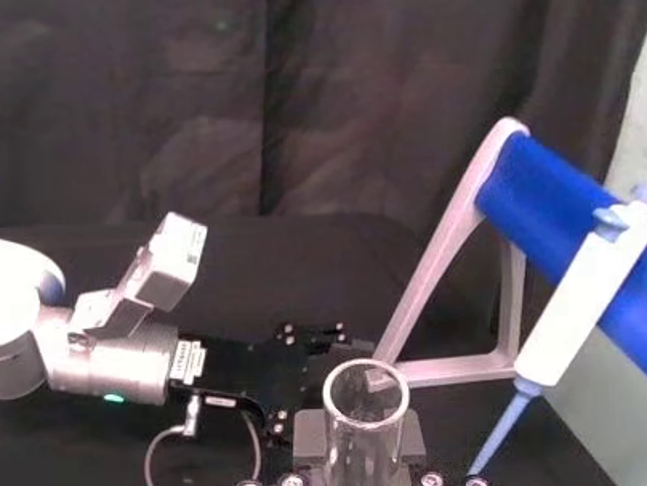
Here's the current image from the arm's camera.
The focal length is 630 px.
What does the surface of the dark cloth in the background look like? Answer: Creased and wrinkled
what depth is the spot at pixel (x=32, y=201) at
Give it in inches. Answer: It's roughly 31.4 inches from the lens.
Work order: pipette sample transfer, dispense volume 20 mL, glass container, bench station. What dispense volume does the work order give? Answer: The work order gives a dispense volume of 20 mL.
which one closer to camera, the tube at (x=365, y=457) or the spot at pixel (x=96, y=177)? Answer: The tube at (x=365, y=457) is nearer.
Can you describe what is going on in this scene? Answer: A silvery robot arm with a black gripper reaches in from the left toward a clear glass container. On the right, a white and blue pipette rests against a blue cylinder held by a pale stand. Dark fabric hangs behind a black work surface.
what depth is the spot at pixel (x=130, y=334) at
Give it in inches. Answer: About 17.0 inches.
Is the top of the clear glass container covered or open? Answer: Open at the top
